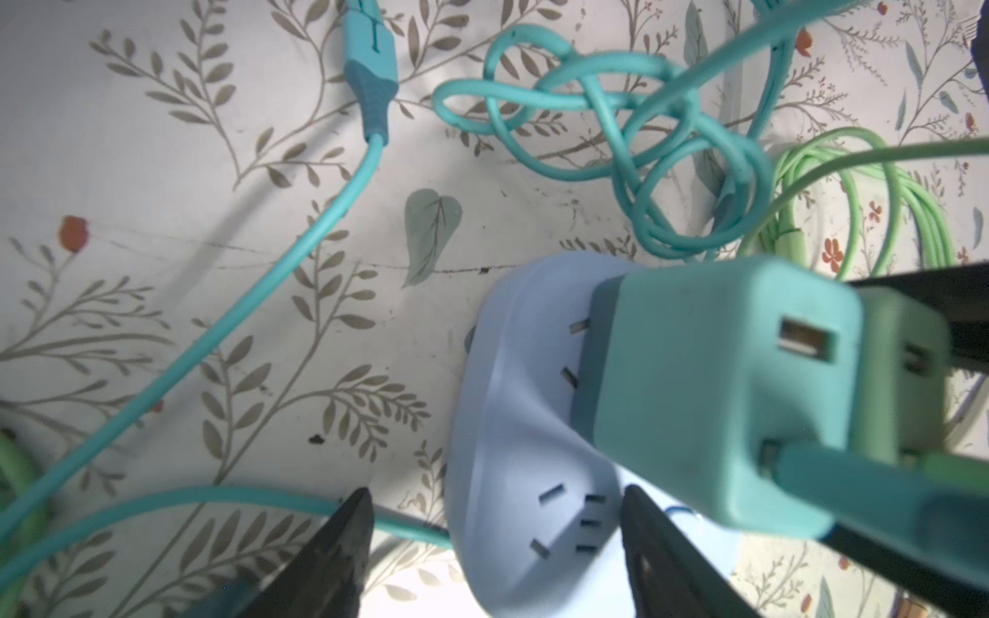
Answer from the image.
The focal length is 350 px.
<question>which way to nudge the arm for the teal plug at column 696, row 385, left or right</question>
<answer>Going by the photo, right.</answer>
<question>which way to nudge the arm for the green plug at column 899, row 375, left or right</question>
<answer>Going by the photo, right.</answer>
